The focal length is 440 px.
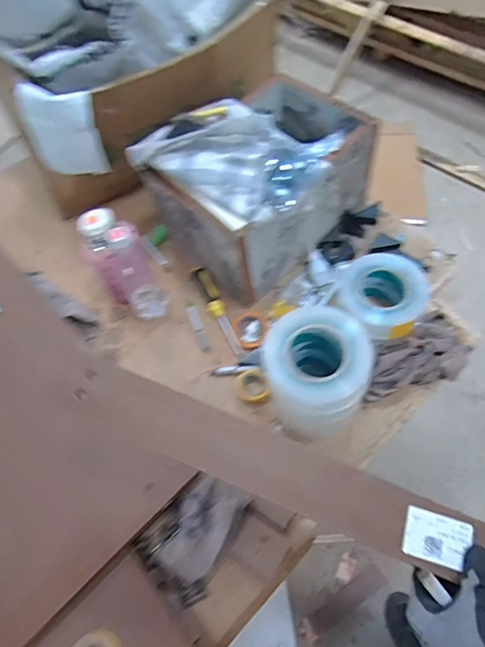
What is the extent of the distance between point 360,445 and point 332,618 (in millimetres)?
663

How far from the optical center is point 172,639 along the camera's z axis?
52.9 cm

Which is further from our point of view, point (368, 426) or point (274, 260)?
point (274, 260)

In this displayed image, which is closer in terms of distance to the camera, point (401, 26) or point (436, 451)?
point (436, 451)

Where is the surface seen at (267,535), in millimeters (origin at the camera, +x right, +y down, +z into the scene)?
(35, 293, 615)

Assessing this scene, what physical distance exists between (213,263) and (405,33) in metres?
1.48

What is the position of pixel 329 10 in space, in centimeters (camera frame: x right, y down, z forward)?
(36.8, -132.6, 188.1)

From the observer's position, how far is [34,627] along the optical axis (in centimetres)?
55.8

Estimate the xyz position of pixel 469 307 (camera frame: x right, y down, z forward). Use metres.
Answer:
(0.761, -0.055, 1.488)

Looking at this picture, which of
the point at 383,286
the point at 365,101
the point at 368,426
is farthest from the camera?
the point at 365,101

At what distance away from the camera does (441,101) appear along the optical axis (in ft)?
5.93

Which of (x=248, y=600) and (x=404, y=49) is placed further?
(x=404, y=49)

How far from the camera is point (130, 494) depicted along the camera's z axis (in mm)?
604

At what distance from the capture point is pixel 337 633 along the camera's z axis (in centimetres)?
106.2

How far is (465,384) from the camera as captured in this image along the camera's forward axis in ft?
4.28

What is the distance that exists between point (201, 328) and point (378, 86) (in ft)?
5.51

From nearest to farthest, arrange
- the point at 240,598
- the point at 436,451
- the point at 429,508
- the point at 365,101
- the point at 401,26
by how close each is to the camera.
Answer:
the point at 429,508 < the point at 240,598 < the point at 436,451 < the point at 401,26 < the point at 365,101

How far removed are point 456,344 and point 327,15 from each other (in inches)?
71.31

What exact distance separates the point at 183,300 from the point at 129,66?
418 mm

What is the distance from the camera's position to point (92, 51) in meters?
0.71

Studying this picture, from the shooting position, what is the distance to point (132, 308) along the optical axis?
822 mm

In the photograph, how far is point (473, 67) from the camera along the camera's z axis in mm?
1615

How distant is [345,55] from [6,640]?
2.08 m
